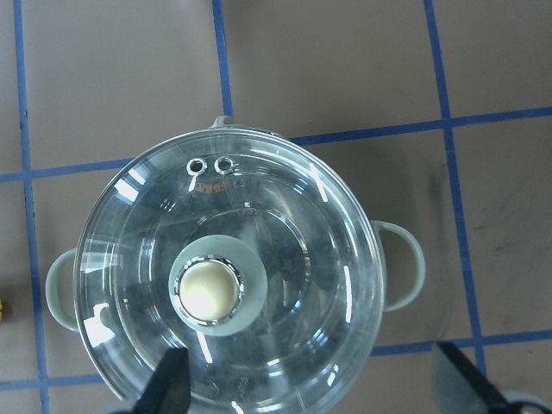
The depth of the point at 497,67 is 440 mm.
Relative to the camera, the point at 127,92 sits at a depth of 464 mm.
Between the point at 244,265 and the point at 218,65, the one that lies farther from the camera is the point at 218,65.
